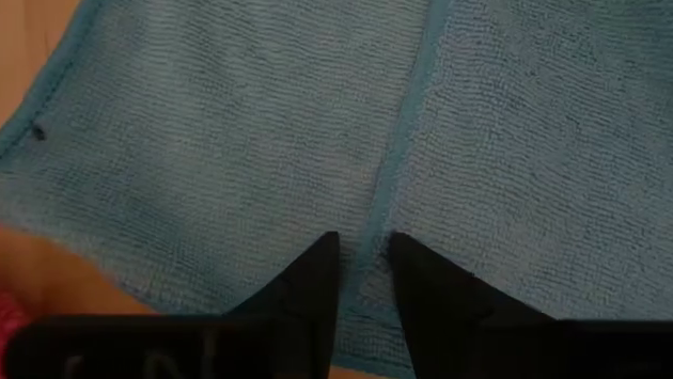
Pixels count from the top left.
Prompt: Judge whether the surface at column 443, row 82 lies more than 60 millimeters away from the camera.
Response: yep

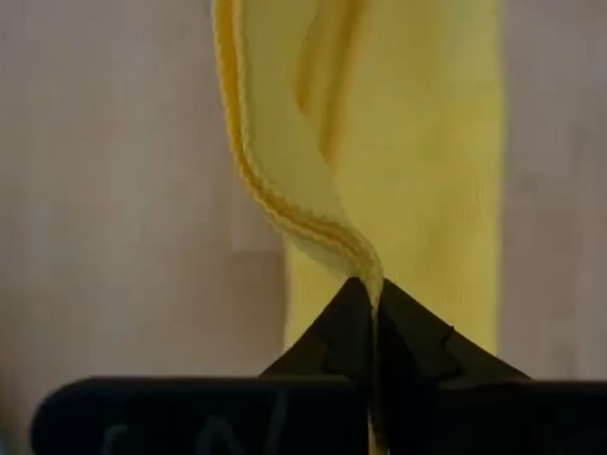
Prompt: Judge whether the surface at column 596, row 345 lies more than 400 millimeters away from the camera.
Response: nope

